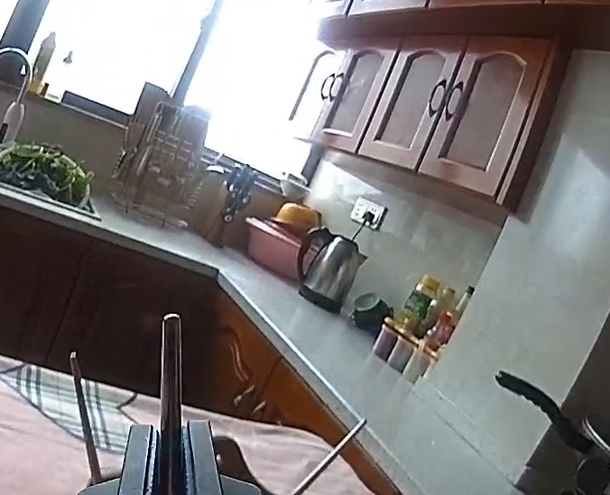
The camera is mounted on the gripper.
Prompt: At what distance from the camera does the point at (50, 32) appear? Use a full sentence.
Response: The depth of the point at (50, 32) is 5.5 ft.

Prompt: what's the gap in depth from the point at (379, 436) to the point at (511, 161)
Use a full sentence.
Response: Relative to the point at (379, 436), the point at (511, 161) is further back by 1.0 ft.

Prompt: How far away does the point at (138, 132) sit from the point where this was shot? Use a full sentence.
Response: The distance from the camera to the point at (138, 132) is 5.6 ft.

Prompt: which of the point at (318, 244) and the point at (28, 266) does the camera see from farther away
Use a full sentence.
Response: Checking the point at (318, 244) against the point at (28, 266), the farther from the camera turns out to be the point at (318, 244).

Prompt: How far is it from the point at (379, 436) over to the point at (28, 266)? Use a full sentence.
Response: In the real scene, the point at (379, 436) and the point at (28, 266) are separated by 3.2 ft, point to point.

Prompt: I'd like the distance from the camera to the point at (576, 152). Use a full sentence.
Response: From the lens, the point at (576, 152) is about 3.6 ft away.

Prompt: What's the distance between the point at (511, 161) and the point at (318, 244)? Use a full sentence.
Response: The direct distance between the point at (511, 161) and the point at (318, 244) works out to 2.5 ft.

